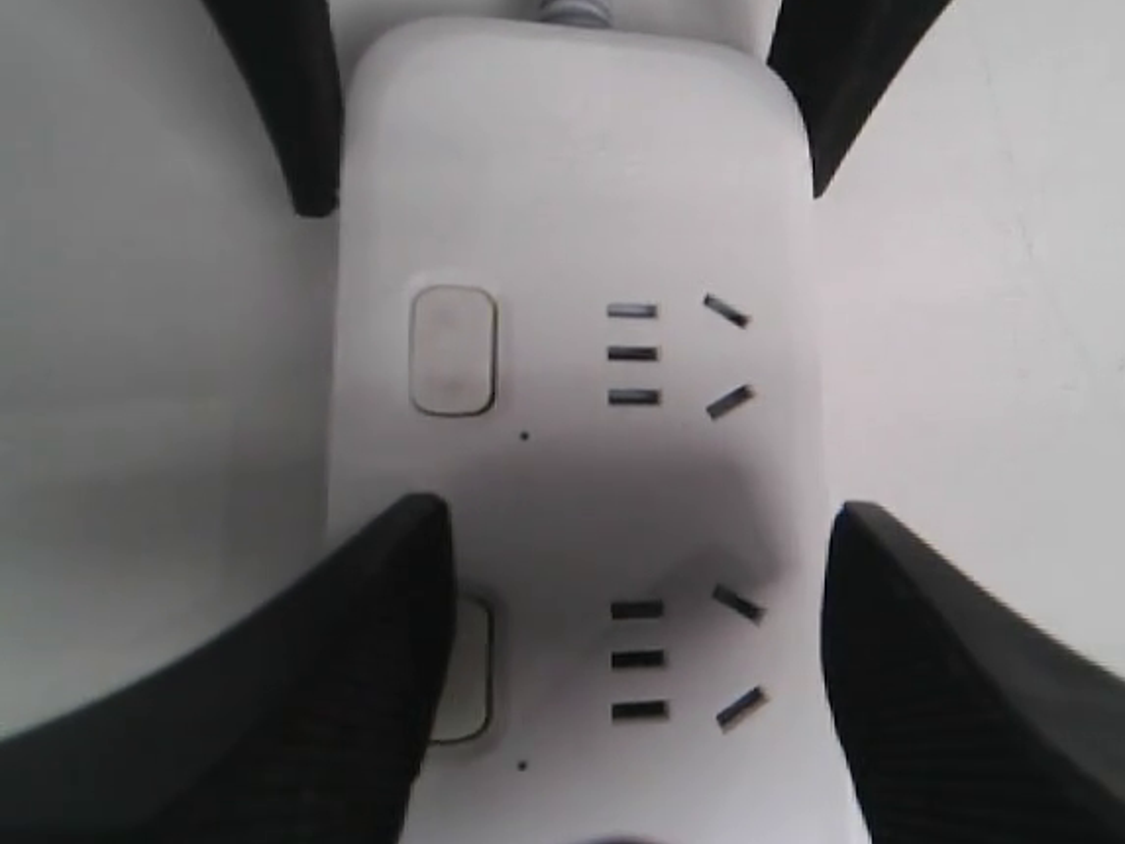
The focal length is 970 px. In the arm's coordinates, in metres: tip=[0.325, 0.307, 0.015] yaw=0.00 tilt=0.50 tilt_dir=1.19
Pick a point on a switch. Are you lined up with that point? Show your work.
Switch: at (452, 318)
Where the gripper would land: (622, 612)
Error right in the picture ≈ -0.024 m
Error up in the picture ≈ 0.039 m
Picture right, in the arm's axes = (cos(yaw), sin(yaw)) = (cos(0.00), sin(0.00)) = (1.000, 0.000)
Picture up, in the arm's axes = (-sin(yaw), cos(yaw)) = (0.000, 1.000)
Move = error right × picture right + error up × picture up = -0.024 × (1.000, 0.000) + 0.039 × (0.000, 1.000) = (-0.024, 0.039) m
Target = tip + move = (0.325, 0.307) + (-0.024, 0.039) = (0.301, 0.346) m
Distance to move = √((-0.024)² + 0.039²) = 0.046 m
Lined up (within 0.02 m)? 0.046 ≥ 0.02, so no
